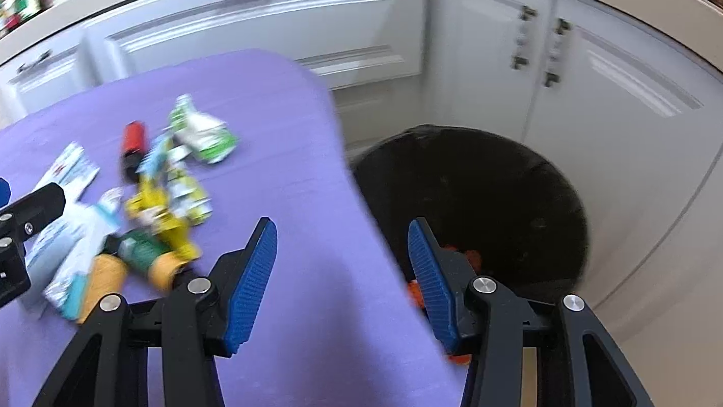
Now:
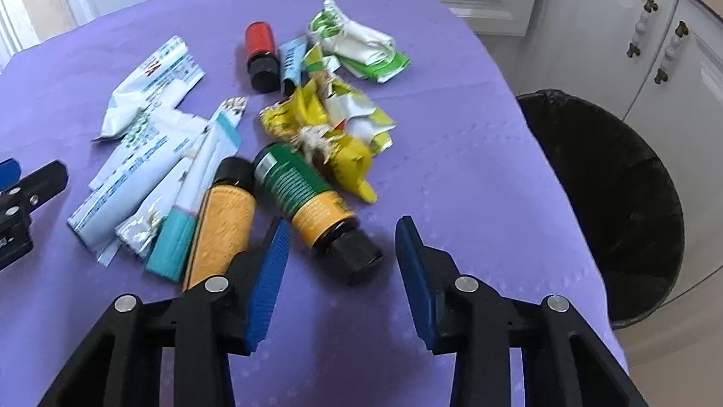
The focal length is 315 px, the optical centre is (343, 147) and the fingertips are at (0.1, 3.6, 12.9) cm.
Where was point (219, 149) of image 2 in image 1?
[102, 229]
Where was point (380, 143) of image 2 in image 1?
[195, 213]
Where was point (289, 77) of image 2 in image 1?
[143, 170]
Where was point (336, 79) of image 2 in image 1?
[176, 167]
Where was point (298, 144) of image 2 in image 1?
[144, 222]
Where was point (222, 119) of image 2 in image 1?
[101, 207]
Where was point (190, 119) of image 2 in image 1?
[85, 208]
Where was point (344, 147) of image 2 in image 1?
[166, 221]
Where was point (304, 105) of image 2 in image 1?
[149, 192]
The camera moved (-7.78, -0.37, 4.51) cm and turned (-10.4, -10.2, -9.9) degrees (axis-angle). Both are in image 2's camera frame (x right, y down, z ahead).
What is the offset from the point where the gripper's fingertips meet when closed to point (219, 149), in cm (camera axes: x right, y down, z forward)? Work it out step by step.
In image 1: (102, 229)
Lens distortion: too large to triangulate
Depth ≈ 14.8 cm
Right of the camera ≈ -6.2 cm
Down from the camera ≈ 0.1 cm
Offset = (right, down, depth) - fingertips = (-6.2, 0.1, 14.8) - (0.1, 3.6, 12.9) = (-6.3, -3.5, 1.9) cm
Between the fingers? no
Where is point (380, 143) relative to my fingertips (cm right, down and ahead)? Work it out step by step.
In image 1: (195, 213)
Lens distortion: too large to triangulate
Depth ≈ 14.6 cm
Right of the camera = (x - centre x) × depth / focal length = (380 - 343) × 14.6 / 315 = 1.7 cm
Down from the camera = (y - centre y) × depth / focal length = (143 - 147) × 14.6 / 315 = -0.2 cm
Offset = (right, down, depth) - fingertips = (1.7, -0.2, 14.6) - (0.1, 3.6, 12.9) = (1.6, -3.8, 1.7) cm
Between the fingers? no
